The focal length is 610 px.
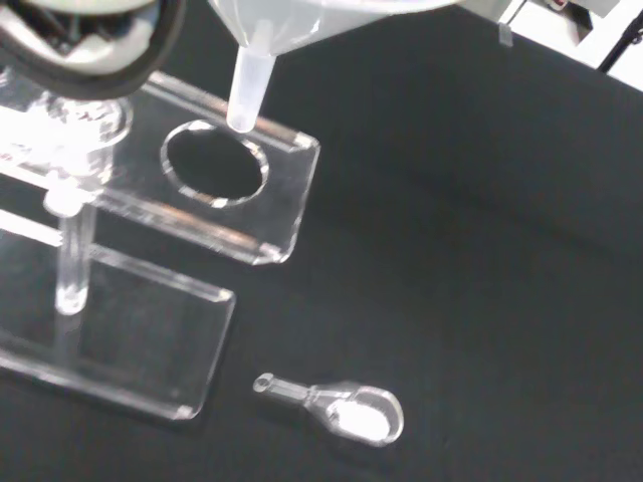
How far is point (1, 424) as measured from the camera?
0.35 meters

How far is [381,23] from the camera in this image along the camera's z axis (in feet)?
2.35

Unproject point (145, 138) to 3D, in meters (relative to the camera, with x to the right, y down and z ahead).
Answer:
(-0.077, -0.045, 0.265)

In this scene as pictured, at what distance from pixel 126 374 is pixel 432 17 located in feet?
1.90

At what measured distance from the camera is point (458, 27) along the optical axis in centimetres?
77.3

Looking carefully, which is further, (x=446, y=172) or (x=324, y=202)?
(x=446, y=172)

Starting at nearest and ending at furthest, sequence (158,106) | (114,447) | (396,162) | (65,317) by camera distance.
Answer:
(158,106) → (114,447) → (65,317) → (396,162)

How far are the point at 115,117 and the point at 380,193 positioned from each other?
33.2cm

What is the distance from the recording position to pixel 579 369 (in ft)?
1.76

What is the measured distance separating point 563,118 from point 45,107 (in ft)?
2.10

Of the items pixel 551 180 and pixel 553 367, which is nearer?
pixel 553 367

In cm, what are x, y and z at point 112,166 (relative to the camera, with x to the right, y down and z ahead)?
(-8.8, -3.2, 25.7)

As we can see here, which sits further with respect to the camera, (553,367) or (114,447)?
(553,367)

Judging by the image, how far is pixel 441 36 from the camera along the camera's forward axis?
0.75 meters

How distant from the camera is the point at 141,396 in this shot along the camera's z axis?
388mm

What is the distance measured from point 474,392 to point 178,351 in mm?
231

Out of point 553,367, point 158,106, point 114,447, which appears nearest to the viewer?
point 158,106

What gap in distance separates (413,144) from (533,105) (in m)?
0.21

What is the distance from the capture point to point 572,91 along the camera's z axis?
0.79m

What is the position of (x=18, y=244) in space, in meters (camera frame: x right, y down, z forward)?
(-0.203, 0.002, 0.411)

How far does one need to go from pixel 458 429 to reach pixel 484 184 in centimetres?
26.7

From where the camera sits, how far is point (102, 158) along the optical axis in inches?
10.10

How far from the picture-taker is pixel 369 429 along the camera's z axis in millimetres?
429
